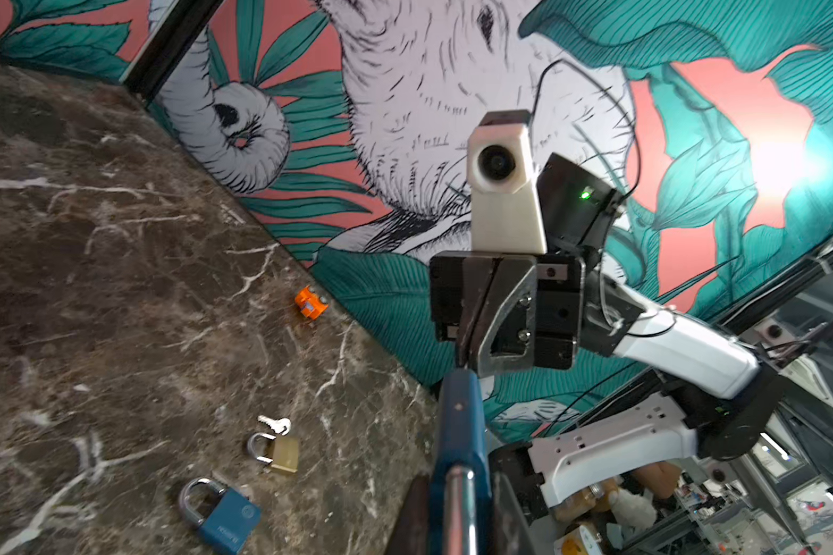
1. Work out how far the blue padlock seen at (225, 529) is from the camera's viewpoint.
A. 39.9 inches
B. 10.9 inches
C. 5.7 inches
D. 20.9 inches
B
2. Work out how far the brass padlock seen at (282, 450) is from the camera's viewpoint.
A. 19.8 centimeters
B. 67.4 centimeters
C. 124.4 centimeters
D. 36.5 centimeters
D
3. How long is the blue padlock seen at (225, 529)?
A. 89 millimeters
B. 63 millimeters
B
